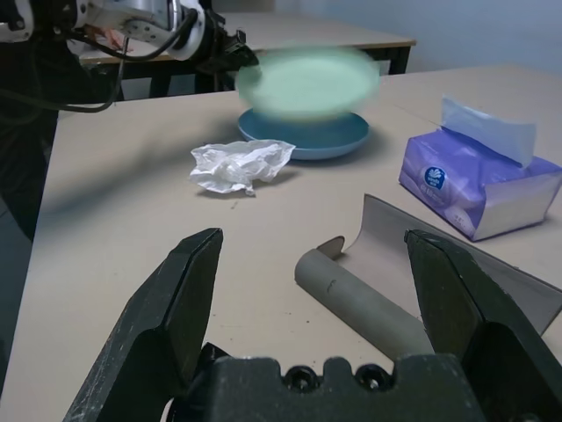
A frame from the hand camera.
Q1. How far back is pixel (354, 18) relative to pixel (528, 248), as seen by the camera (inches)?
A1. 71.8

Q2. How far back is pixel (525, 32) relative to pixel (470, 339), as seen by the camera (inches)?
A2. 49.2

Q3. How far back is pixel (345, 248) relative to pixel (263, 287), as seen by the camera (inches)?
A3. 1.8

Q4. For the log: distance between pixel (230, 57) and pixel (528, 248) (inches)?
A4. 16.1

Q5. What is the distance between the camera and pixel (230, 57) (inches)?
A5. 18.3

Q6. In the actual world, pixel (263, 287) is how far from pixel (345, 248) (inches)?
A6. 3.5

